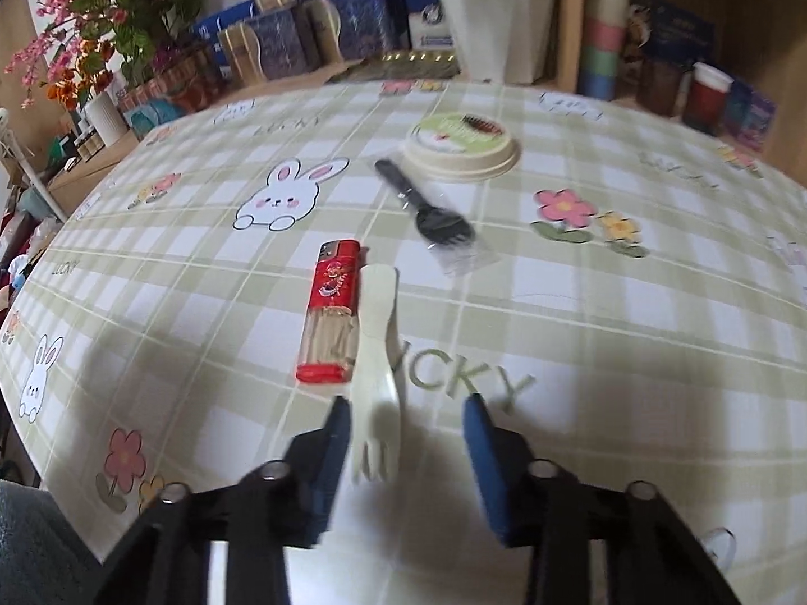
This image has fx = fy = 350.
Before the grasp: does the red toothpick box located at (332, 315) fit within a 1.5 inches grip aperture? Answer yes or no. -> Yes
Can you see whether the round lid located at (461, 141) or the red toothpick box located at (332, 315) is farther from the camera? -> The round lid
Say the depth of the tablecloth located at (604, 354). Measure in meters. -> 0.147 meters
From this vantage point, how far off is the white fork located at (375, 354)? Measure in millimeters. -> 161 millimeters
